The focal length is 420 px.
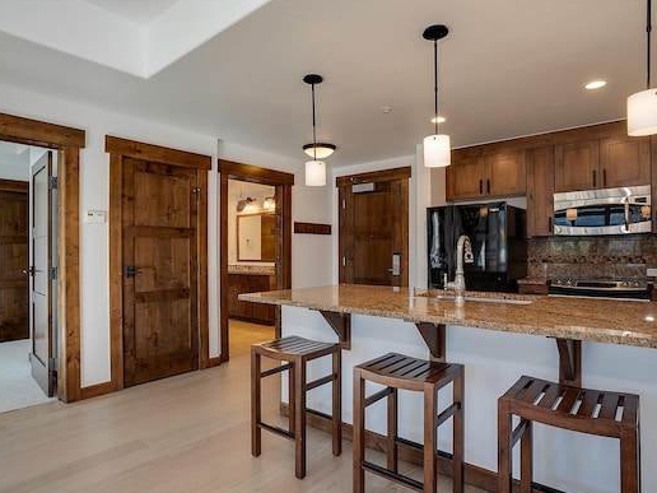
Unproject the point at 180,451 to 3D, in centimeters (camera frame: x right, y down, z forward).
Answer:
(-87, 120, 246)

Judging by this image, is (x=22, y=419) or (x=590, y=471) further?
(x=22, y=419)

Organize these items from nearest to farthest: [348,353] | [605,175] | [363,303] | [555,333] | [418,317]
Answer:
1. [555,333]
2. [418,317]
3. [363,303]
4. [348,353]
5. [605,175]

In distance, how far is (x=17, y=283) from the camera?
17.8 feet

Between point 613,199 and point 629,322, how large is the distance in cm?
269

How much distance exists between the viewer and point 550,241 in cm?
428

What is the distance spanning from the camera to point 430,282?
443 cm

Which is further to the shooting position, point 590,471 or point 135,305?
point 135,305

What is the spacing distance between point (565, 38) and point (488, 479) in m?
2.31

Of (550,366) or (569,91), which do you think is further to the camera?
(569,91)

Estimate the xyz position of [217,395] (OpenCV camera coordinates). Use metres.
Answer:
(-0.90, 1.20, 3.40)

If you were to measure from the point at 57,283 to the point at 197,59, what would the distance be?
209cm

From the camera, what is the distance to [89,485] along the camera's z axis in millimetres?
2120

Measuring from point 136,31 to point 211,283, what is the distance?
7.51 ft

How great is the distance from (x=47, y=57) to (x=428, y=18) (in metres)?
2.23

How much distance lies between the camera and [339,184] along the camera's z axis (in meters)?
5.69

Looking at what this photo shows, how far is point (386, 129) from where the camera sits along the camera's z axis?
3.96 meters

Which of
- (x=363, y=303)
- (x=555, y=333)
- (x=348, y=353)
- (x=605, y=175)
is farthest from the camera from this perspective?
(x=605, y=175)

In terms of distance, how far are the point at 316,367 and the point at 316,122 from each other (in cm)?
215

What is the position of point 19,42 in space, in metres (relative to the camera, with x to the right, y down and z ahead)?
(-1.72, -1.13, 2.38)

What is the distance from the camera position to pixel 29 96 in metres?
3.11

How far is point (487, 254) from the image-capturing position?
399cm

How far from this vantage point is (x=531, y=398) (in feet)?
4.98
